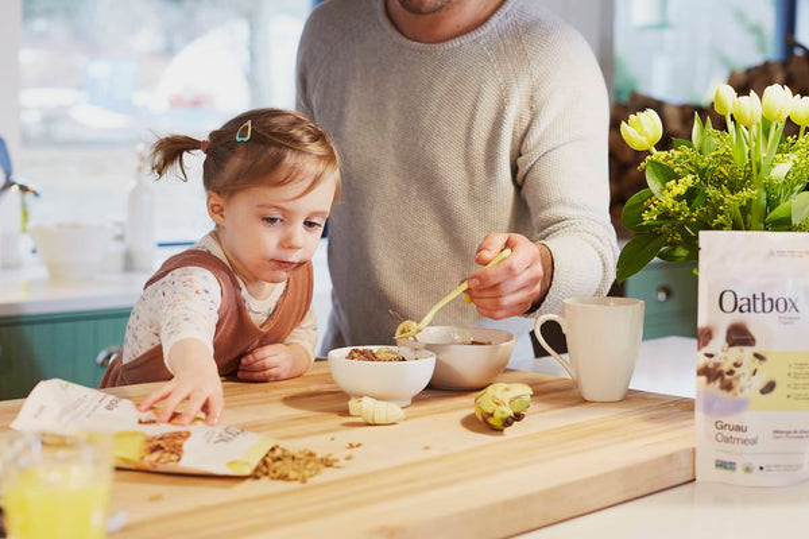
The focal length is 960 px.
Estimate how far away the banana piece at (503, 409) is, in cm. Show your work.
Edges: (474, 402), (531, 402)
True size ≈ 6.8 cm
Size in pixels = 531 − 474 = 57 px
Depth = focal length × true size / size in pixels = 960 × 6.8 / 57 = 114.5 cm
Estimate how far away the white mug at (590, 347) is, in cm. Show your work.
Edges: (533, 331), (643, 331)
True size ≈ 15.0 cm
Size in pixels = 643 − 533 = 110 px
Depth = focal length × true size / size in pixels = 960 × 15.0 / 110 = 130.9 cm
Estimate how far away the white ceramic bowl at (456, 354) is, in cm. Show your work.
Edges: (396, 341), (515, 348)
True size ≈ 16.8 cm
Size in pixels = √((515 − 396)² + (348 − 341)²) = 119 px
Depth = focal length × true size / size in pixels = 960 × 16.8 / 119 = 135.5 cm
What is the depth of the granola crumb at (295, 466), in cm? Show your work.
Edges: (261, 459), (338, 466)
True size ≈ 7.8 cm
Size in pixels = √((338 − 261)² + (466 − 459)²) = 77 px
Depth = focal length × true size / size in pixels = 960 × 7.8 / 77 = 97.2 cm
